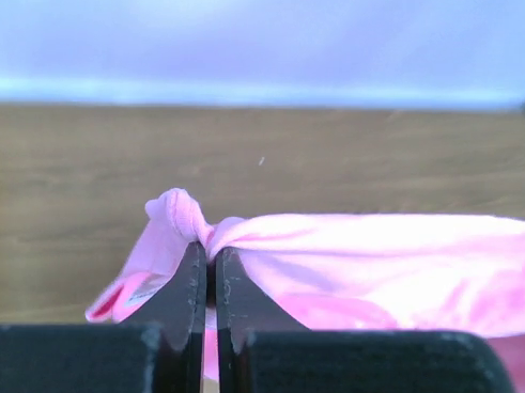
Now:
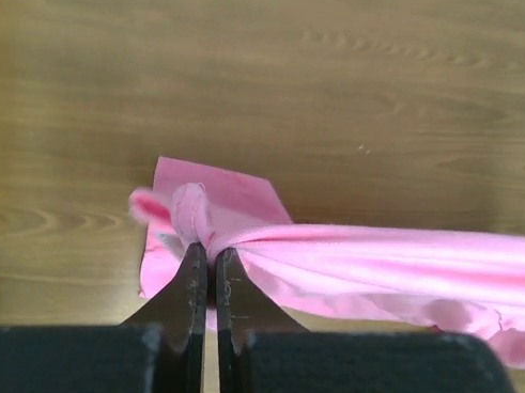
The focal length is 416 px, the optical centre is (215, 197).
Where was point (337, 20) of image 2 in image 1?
[270, 203]
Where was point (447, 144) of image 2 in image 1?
hidden
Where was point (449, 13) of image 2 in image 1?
[362, 176]
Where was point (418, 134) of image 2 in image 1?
hidden
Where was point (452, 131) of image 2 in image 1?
hidden
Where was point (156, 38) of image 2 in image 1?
[118, 251]
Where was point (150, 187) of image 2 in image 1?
hidden
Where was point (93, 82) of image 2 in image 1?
[66, 301]
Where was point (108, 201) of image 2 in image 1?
out of view
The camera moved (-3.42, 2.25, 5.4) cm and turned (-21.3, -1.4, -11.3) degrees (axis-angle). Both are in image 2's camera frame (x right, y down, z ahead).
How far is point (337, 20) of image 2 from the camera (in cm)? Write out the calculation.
In image 1: (270, 203)
Lens distortion: small
Corrected for the turn = (270, 203) rotated by (21.3, 1.4, 11.3) degrees = (298, 55)
Parallax in x = 298 - 337 = -39 px
Pixels from centre = 298 - 215 = 83 px
Depth = (focal length * move right - pixels from centre * move ahead) / parallax = (416 * (-3.42) - 83 * 5.4) / (-39) = (-1422.72 - 448.2) / (-39) = -1870.92 / (-39) = 48.0 cm
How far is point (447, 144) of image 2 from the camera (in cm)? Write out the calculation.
In image 1: hidden, so can't triangulate
Depth ≈ 49.9 cm
